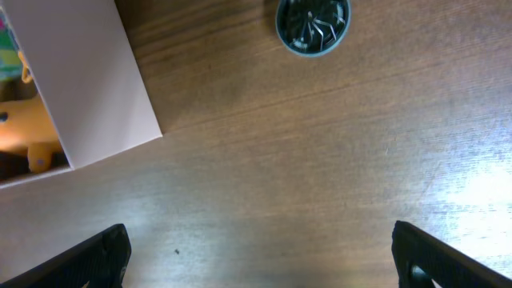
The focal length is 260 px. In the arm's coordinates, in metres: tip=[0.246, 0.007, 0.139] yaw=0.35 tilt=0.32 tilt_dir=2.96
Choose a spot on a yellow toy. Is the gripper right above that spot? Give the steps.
Yellow toy: at (29, 138)
Where the gripper would land: (301, 140)
Error right in the image ≈ -0.243 m
Error up in the image ≈ -0.002 m
Image right, in the arm's axes = (cos(yaw), sin(yaw)) = (cos(0.35), sin(0.35)) = (0.939, 0.343)
Image up, in the arm's axes = (-sin(yaw), cos(yaw)) = (-0.343, 0.939)
Move = error right · image right + error up · image up = -0.243 · (0.939, 0.343) + (-0.002) · (-0.343, 0.939) = (-0.227, -0.085) m
Target = tip + move = (0.246, 0.007) + (-0.227, -0.085) = (0.019, -0.078) m
Distance to move = √((-0.227)² + (-0.085)²) = 0.242 m
Lined up (within 0.02 m)? 0.242 ≥ 0.02, so no
